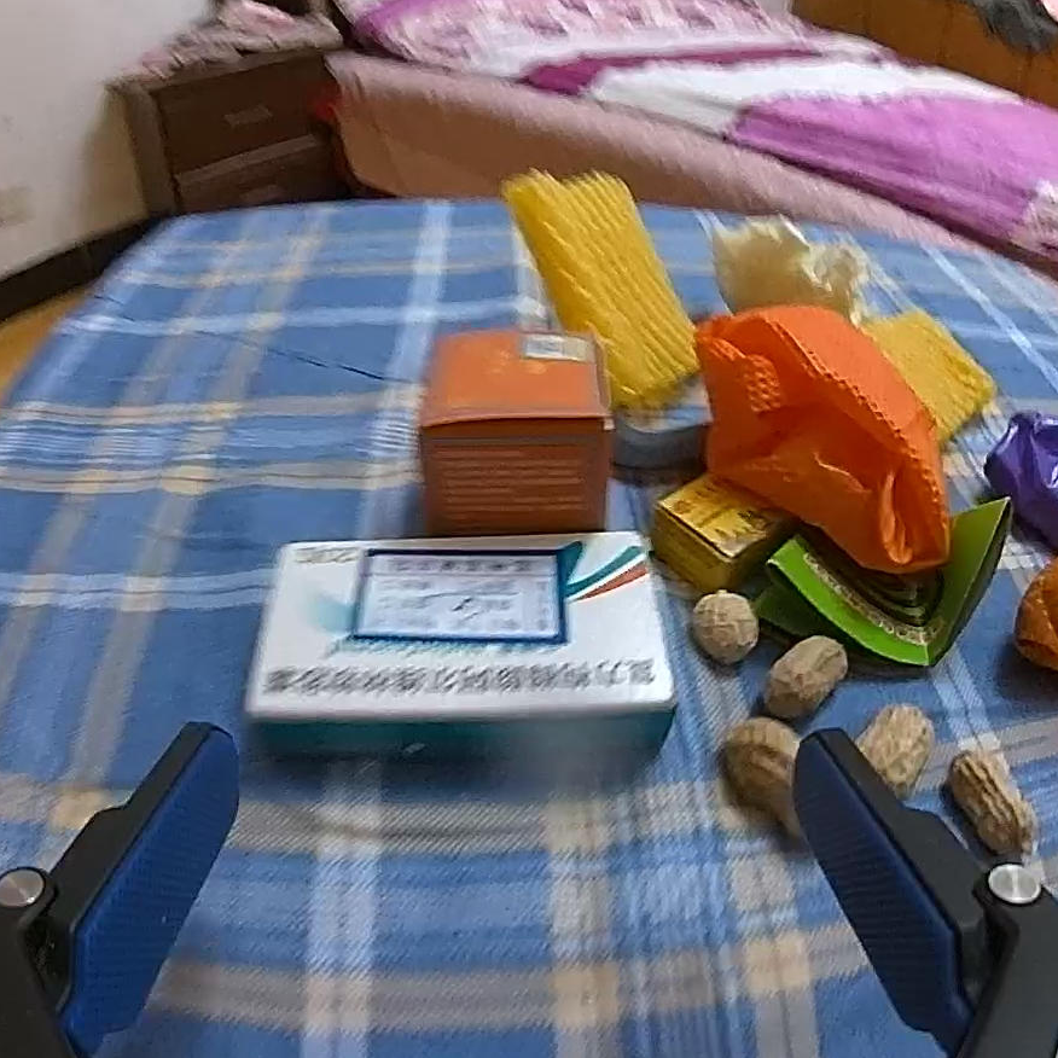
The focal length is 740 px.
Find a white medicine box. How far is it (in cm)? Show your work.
Pixel: (464, 635)
Edge pixels: (255, 655), (663, 641)
Size in the image = sqrt((663 - 255)**2 + (655 - 641)**2) = 408 px
Actual size ~ 8.9 cm
Depth = focal length * actual size / size in the image = 740 * 8.9 / 408 = 16.1 cm
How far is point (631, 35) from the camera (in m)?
1.49
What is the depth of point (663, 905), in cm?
13.3
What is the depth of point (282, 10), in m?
1.49
